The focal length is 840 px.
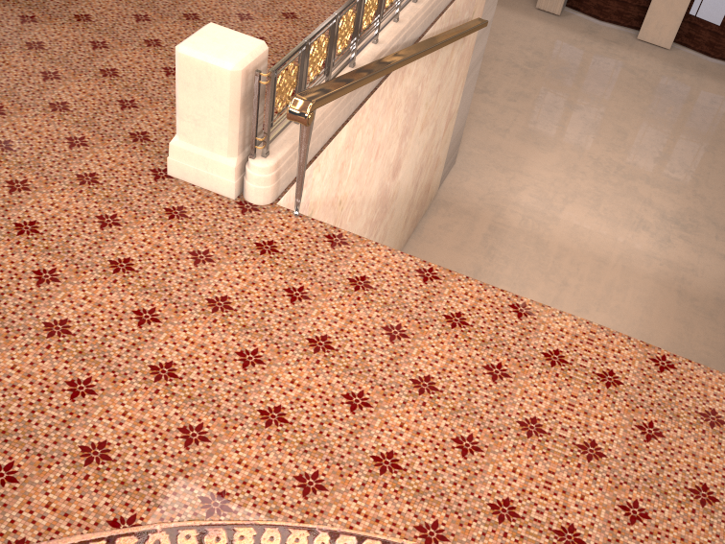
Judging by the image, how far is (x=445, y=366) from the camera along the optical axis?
14.1 ft

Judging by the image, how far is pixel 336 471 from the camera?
369 cm

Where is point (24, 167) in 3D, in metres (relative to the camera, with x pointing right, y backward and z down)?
(-1.92, -5.01, -0.58)

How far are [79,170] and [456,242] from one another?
227 inches

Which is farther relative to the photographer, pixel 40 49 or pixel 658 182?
pixel 658 182

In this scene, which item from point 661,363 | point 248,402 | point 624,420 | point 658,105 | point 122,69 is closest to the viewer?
point 248,402

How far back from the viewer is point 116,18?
6.52 m

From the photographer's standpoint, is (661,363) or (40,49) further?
(40,49)

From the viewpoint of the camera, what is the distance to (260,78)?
467 cm

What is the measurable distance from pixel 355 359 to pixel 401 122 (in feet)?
12.1

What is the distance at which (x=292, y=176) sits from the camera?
5279mm

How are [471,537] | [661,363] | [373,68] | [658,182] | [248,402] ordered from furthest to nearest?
[658,182] → [373,68] → [661,363] → [248,402] → [471,537]

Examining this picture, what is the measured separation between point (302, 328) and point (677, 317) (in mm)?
6647

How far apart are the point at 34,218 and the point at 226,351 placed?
4.57ft

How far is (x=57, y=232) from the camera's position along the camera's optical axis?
4.62m

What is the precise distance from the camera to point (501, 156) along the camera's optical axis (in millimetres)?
11728

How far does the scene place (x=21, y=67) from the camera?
5.81 metres

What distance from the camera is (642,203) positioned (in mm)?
11395

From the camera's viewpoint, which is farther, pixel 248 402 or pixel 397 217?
pixel 397 217

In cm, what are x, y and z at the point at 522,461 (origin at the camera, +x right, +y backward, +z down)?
(75, -388, 89)

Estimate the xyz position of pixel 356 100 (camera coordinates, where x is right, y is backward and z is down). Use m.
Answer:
(-0.04, -6.03, -1.18)

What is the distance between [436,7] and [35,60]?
3238 millimetres

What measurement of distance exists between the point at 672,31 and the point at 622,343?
12154 mm
